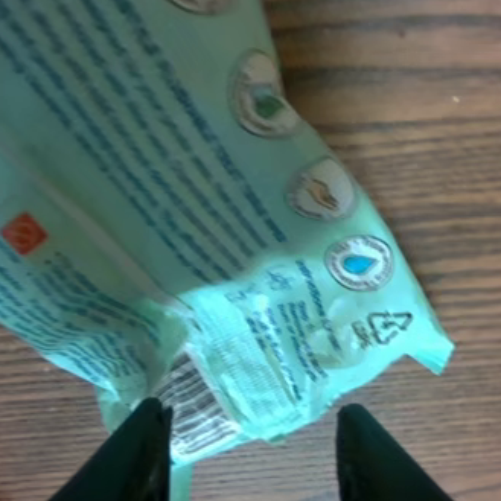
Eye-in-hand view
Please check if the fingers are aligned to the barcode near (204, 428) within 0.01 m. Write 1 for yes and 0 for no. 0
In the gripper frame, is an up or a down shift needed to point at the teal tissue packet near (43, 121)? up
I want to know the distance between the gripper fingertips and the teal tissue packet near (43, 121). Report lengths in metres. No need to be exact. 0.07 m
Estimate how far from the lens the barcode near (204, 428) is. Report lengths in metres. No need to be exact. 0.11 m
